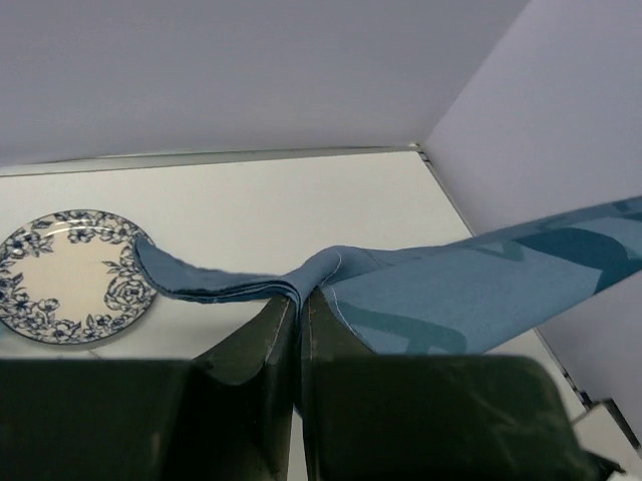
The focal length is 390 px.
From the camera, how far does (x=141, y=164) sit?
726 millimetres

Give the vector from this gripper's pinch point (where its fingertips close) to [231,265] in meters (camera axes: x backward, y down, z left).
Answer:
(-0.525, 0.015, 0.142)

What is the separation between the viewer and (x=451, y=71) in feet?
2.863

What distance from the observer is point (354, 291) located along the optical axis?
0.588 ft

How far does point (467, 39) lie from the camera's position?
804mm

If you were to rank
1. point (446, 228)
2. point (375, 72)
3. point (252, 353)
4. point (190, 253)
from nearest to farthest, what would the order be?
point (252, 353) < point (190, 253) < point (375, 72) < point (446, 228)

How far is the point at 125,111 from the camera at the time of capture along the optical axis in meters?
0.643

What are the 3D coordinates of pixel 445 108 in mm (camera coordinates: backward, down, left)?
(-986, -349, -326)

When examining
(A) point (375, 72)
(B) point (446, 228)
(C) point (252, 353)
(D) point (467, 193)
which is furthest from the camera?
(D) point (467, 193)

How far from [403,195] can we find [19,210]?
747 mm

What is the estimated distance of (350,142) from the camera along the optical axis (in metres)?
0.959

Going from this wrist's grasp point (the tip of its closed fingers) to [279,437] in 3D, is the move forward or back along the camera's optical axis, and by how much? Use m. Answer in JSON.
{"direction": "back", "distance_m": 0.083}

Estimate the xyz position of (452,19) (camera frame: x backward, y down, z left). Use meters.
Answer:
(-0.744, -0.436, -0.261)

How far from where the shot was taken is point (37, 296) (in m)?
0.544

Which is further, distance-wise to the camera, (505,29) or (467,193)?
(467,193)

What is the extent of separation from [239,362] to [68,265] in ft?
2.033

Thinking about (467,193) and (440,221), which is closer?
(440,221)

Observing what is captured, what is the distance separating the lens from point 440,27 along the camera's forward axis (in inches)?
29.52

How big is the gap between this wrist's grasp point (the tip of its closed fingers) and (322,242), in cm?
62.1

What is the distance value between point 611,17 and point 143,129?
2.759 feet

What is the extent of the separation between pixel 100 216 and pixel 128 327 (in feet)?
0.646

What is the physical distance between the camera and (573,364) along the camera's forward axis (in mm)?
844

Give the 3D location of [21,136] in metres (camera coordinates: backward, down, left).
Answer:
(-0.610, -0.173, 0.465)

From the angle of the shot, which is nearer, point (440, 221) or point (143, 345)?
point (143, 345)

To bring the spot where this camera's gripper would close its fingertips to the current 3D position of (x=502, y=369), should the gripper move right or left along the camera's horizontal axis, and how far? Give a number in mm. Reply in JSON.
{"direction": "right", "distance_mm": 22}

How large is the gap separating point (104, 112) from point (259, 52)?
0.270 metres

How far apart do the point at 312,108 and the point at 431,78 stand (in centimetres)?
28.6
